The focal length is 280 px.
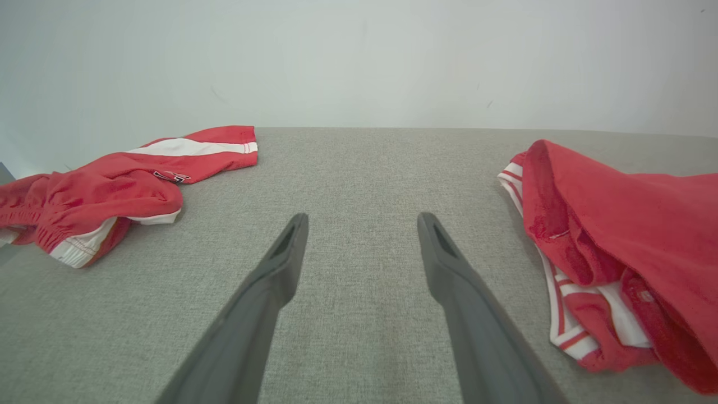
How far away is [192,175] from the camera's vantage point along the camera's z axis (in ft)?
0.99

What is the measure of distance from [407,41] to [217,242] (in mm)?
498

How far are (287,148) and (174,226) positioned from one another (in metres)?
0.17

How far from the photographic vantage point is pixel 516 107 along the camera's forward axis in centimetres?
57.1

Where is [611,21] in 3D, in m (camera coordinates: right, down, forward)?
(0.473, -0.362, 0.475)

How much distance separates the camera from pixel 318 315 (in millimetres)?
176

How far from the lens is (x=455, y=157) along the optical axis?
1.065 feet

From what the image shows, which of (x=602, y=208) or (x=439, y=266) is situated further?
(x=602, y=208)

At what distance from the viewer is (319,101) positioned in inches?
22.43

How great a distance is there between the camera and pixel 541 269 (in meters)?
0.20

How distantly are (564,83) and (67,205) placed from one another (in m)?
0.79

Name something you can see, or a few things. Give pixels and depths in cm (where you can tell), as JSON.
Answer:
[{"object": "white band", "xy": [88, 243]}, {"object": "folded red cloth garment", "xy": [634, 225], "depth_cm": 17.7}]

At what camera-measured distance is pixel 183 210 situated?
25.7cm

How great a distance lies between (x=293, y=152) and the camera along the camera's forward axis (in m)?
0.35

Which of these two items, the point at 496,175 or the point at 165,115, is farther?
the point at 165,115

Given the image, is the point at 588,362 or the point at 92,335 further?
the point at 92,335

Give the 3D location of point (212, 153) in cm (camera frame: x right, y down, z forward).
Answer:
(-18.2, -7.4, 32.8)

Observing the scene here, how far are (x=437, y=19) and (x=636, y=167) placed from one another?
39.7 centimetres
